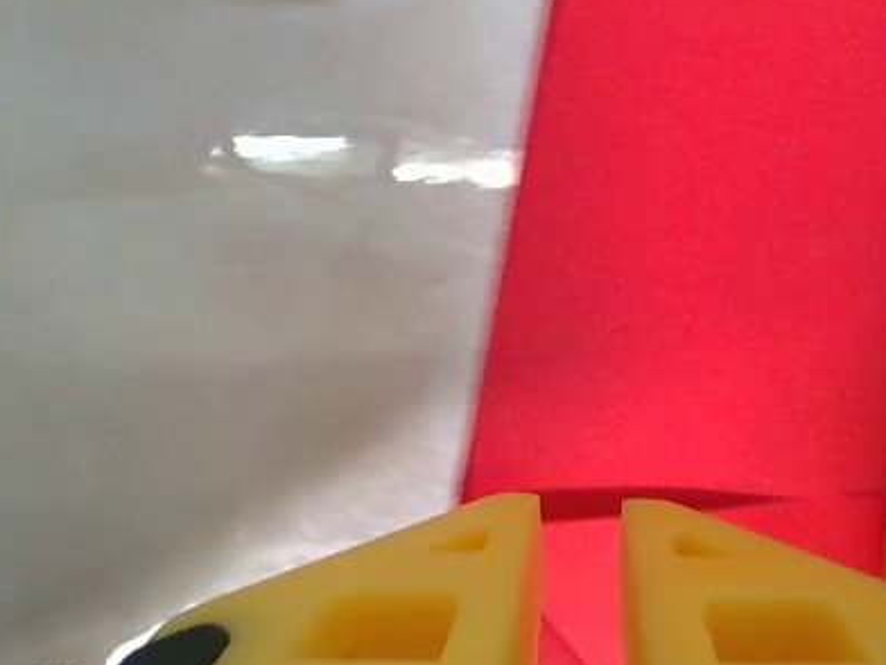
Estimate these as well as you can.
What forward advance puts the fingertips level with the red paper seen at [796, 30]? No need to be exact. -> about 6 cm
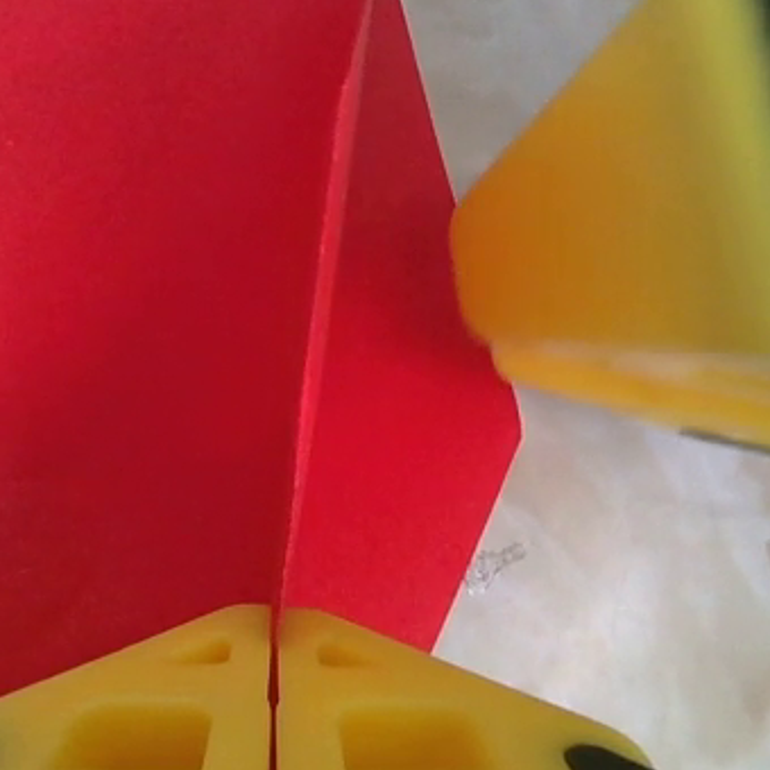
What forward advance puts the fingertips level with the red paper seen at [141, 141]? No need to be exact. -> about 7 cm
